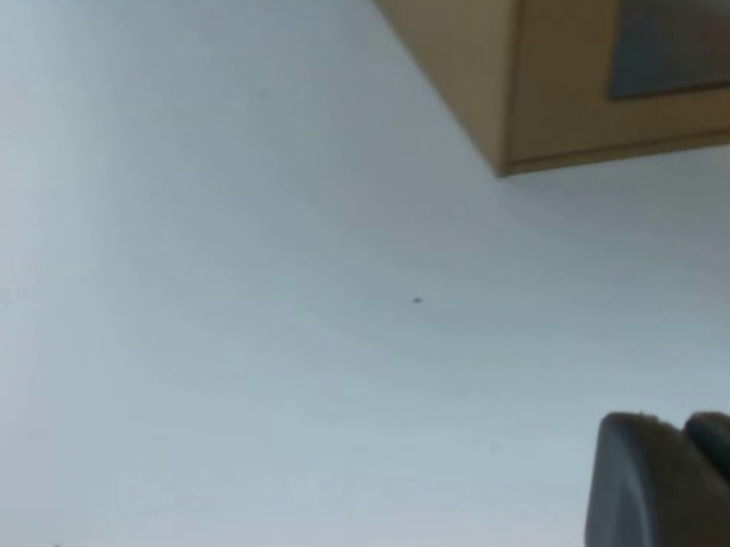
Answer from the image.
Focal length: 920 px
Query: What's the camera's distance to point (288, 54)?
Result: Point (288, 54) sits about 50.6 centimeters away.
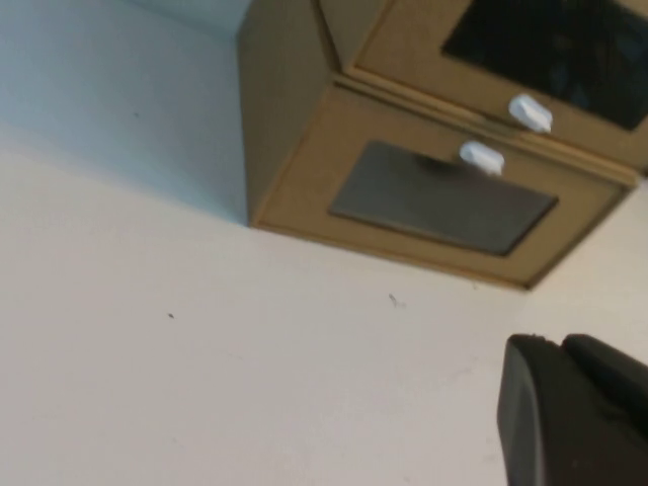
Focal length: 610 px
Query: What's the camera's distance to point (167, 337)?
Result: Point (167, 337) sits about 32.8 centimeters away.
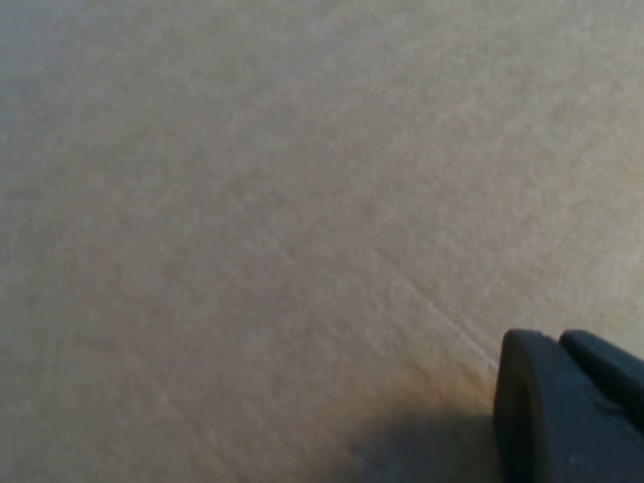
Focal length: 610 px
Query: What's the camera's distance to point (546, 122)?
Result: Point (546, 122) sits about 16.4 centimeters away.
